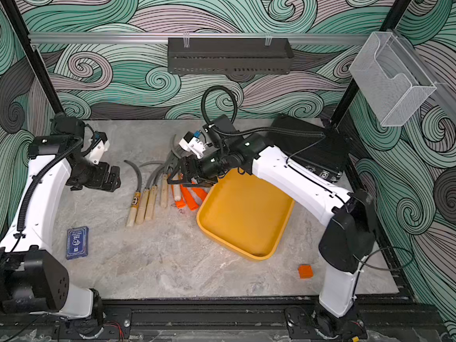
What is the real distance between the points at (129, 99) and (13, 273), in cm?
84.7
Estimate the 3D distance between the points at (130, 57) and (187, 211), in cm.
59.6
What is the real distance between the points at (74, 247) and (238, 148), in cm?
60.2
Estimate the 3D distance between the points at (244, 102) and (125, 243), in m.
0.733
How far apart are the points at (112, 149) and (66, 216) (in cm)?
31.3
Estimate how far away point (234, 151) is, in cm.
61.6
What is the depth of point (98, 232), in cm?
91.8
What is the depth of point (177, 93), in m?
1.175
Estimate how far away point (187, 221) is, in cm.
94.1
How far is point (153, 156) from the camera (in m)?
1.120
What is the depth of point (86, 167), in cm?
66.4
